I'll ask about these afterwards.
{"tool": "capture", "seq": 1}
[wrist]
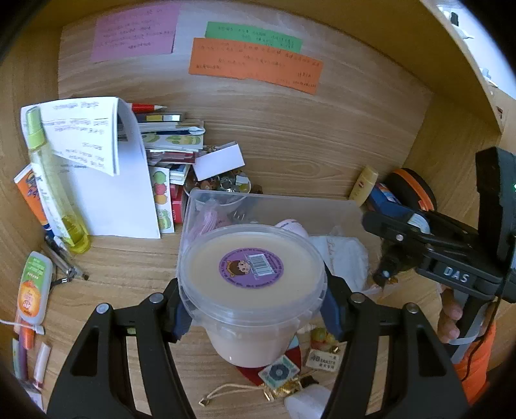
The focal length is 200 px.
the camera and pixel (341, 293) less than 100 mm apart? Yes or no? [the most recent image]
Yes.
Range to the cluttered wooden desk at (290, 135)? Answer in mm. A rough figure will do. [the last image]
Approximately 337 mm.
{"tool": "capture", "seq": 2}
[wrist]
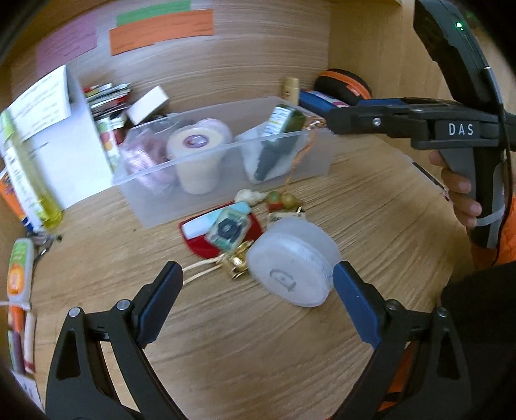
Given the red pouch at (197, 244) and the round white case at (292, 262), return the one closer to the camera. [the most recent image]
The round white case.
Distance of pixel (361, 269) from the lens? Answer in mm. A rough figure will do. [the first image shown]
Approximately 221 mm.
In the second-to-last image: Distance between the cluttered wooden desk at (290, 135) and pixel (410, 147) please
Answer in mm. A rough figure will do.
Approximately 343 mm.
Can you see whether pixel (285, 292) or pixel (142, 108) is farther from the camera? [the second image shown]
Pixel (142, 108).
